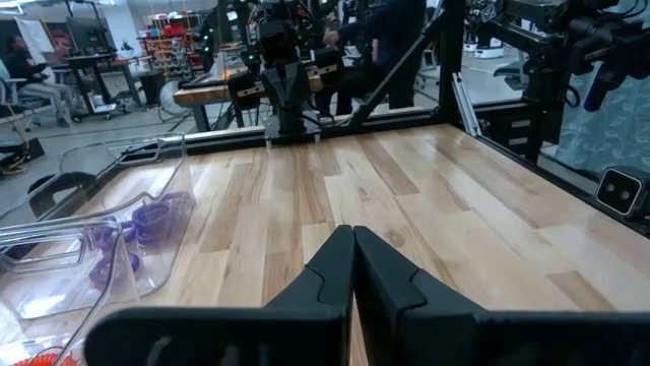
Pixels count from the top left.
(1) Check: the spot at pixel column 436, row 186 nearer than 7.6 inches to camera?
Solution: no
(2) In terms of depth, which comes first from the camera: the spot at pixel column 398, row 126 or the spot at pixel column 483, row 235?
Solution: Closer: the spot at pixel column 483, row 235
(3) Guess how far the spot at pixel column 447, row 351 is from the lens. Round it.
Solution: About 2 inches.
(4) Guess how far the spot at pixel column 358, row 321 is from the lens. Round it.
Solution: It's roughly 10 inches from the lens.
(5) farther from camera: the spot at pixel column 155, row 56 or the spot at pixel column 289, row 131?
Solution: The spot at pixel column 155, row 56 is deeper.
